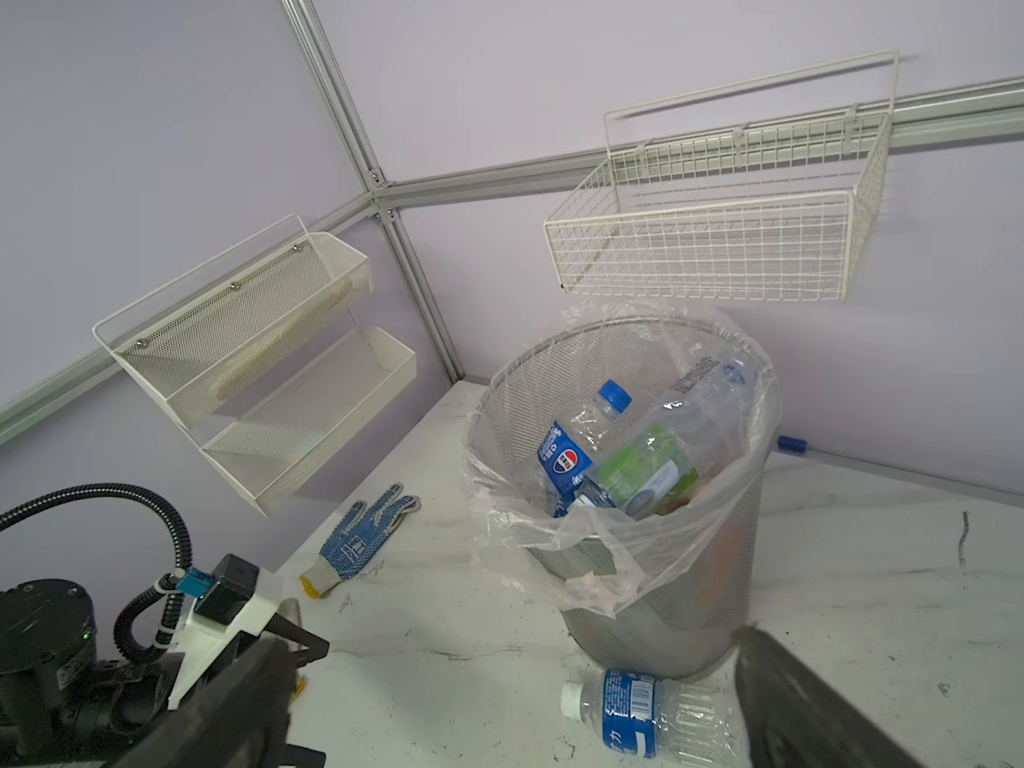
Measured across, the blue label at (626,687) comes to 4.6 cm.
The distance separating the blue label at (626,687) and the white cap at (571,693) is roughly 5.8 cm.
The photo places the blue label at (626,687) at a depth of 43.5 cm.
